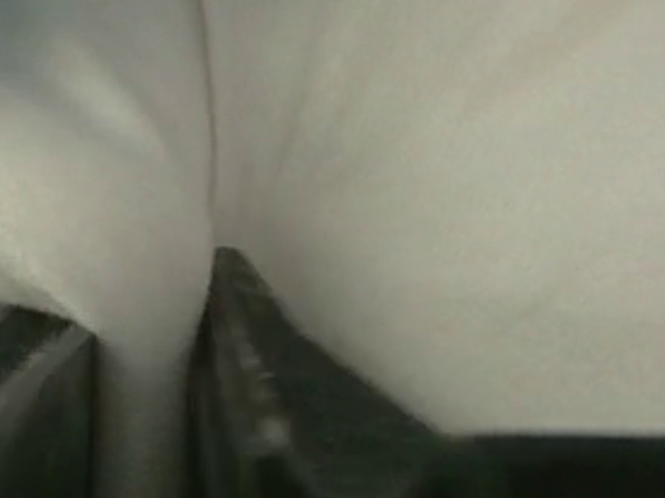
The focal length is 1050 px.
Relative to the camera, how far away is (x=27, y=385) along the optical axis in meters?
0.087

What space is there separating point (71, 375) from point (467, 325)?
6.2cm

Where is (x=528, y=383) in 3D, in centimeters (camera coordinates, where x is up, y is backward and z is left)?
(-1.7, -14.3, -2.4)

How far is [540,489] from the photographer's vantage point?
0.035 meters

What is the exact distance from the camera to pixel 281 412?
0.287 feet

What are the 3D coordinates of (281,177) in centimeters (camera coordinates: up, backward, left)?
(1.0, -14.0, 0.7)

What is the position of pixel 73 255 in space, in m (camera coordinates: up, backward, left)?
(-0.001, -0.107, 0.027)

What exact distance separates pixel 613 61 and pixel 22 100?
84 mm

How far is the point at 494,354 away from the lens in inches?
5.62

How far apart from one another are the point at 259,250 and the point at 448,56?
3.8cm

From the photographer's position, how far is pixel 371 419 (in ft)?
0.288

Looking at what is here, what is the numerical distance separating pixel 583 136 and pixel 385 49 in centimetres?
2.9

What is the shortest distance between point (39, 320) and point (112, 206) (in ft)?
0.047

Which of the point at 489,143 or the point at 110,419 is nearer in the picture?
the point at 110,419

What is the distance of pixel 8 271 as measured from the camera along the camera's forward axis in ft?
0.350

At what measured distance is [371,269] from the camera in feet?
0.468

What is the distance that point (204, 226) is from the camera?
0.387 feet

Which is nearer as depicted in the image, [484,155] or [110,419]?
[110,419]

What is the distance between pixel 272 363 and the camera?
0.099m

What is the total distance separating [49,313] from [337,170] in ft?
0.160
